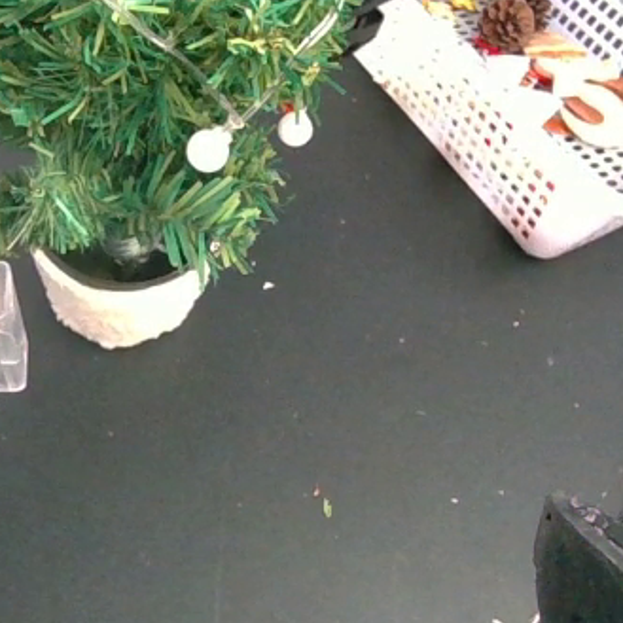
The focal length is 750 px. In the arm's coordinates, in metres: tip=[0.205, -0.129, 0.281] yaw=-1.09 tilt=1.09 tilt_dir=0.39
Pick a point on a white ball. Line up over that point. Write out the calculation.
White ball: pixel (209, 146)
Going straight down, the gripper lands: below the image
Offset right in the image ≈ 0.000 m
Offset up in the image ≈ 0.168 m
Image right, in the arm's axes = (cos(yaw), sin(yaw)) = (cos(-1.09), sin(-1.09)) = (0.462, -0.887)
Image up, in the arm's axes = (-sin(yaw), cos(yaw)) = (0.887, 0.462)
Move = offset right × image right + offset up × image up = 0.000 × (0.462, -0.887) + 0.168 × (0.887, 0.462) = (0.149, 0.078) m
New position = tip + move = (0.205, -0.129) + (0.149, 0.078) = (0.354, -0.051) m
Length of the move = √(0.149² + 0.078²) = 0.168 m
Lined up before moving (within 0.02 m)? 0.168 ≥ 0.02, so no
